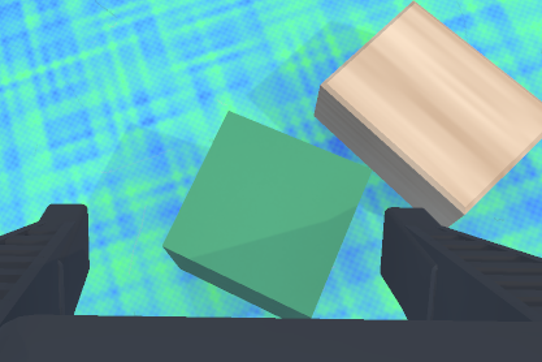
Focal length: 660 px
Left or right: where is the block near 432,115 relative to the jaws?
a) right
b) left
a) right
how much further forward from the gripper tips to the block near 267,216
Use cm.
0.8 centimeters
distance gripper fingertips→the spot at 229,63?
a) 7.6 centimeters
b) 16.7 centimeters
a) 7.6 centimeters
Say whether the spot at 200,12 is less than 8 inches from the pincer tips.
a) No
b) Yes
b) Yes
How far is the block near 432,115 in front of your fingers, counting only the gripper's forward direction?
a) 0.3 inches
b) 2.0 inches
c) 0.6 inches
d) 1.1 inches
d) 1.1 inches
